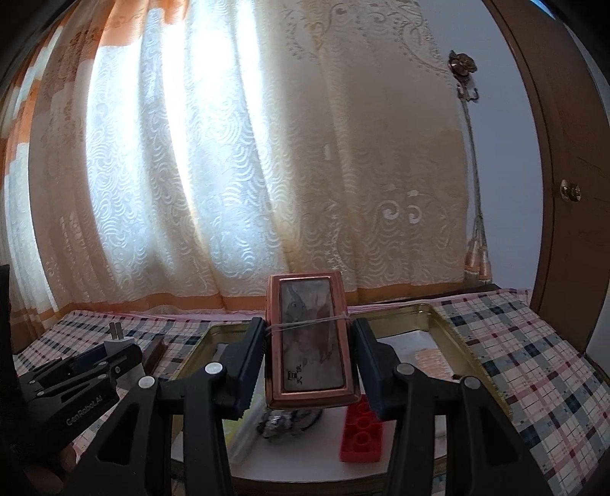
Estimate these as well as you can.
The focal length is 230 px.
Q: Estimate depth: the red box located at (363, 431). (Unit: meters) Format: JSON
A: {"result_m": 0.145}
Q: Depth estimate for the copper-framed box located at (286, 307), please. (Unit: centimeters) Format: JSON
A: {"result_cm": 11.8}
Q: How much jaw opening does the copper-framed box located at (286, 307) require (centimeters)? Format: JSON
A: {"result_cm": 3.8}
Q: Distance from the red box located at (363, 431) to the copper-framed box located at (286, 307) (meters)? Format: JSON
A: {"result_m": 0.125}
